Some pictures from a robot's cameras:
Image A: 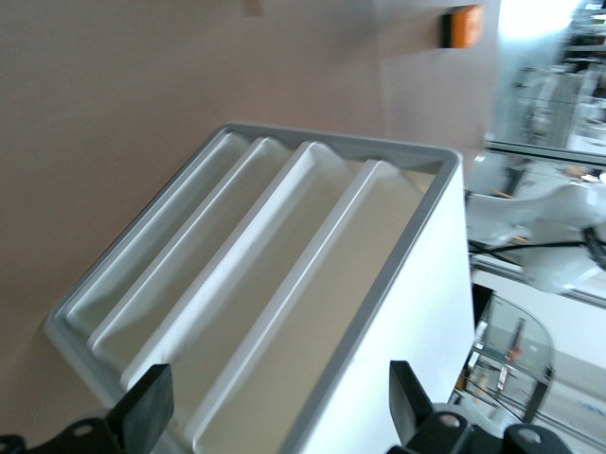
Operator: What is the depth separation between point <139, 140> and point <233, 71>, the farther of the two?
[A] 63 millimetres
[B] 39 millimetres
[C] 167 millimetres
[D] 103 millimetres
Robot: A
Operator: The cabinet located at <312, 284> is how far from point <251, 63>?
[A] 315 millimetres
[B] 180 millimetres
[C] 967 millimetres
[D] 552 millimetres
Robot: A
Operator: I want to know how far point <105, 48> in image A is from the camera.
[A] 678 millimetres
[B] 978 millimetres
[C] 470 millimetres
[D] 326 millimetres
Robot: D
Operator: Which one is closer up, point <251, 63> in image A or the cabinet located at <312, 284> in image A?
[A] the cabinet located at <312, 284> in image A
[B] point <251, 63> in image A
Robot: A
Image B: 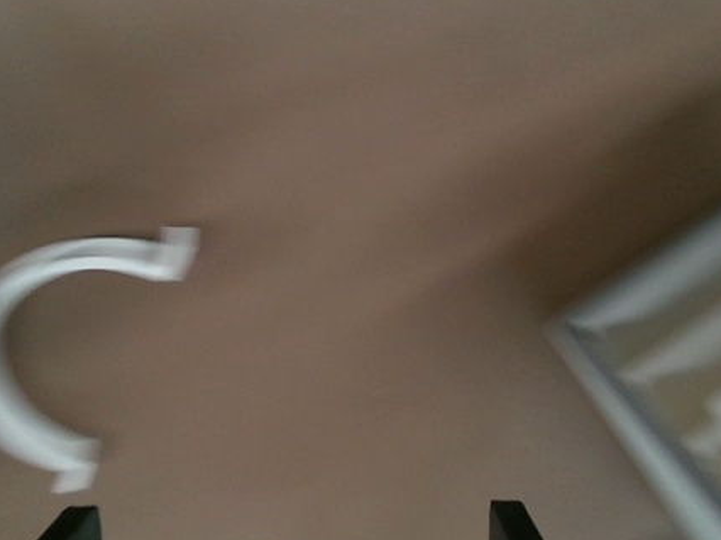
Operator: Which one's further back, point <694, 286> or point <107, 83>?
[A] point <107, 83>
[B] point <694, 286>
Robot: B
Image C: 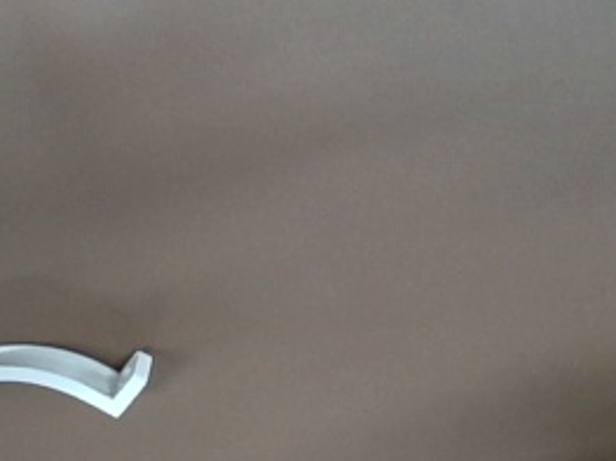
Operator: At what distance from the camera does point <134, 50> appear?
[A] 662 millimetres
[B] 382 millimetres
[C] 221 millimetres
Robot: B
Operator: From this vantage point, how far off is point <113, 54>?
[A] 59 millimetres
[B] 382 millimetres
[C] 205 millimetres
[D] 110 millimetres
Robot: B
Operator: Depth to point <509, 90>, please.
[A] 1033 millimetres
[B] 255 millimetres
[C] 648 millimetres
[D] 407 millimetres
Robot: D
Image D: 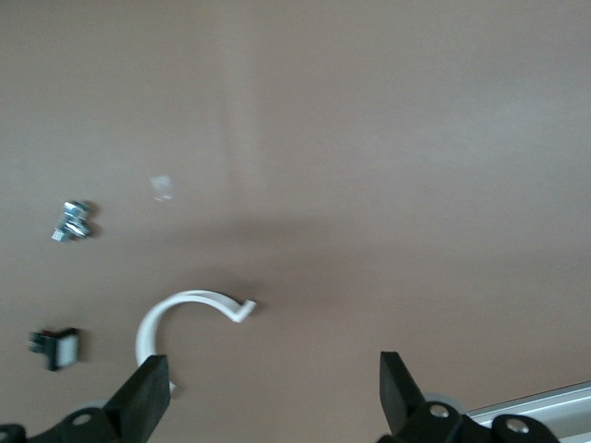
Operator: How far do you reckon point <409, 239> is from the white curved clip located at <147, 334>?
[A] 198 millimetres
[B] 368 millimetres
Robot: B
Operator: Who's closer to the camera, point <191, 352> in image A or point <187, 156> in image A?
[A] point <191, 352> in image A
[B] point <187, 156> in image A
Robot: A
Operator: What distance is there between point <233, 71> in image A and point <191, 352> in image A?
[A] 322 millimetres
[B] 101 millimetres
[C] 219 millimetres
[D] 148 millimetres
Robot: A
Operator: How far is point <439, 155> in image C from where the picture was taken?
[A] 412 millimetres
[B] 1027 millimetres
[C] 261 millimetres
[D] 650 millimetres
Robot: A
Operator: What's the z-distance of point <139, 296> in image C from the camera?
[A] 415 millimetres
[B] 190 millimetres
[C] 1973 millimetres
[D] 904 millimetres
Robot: A
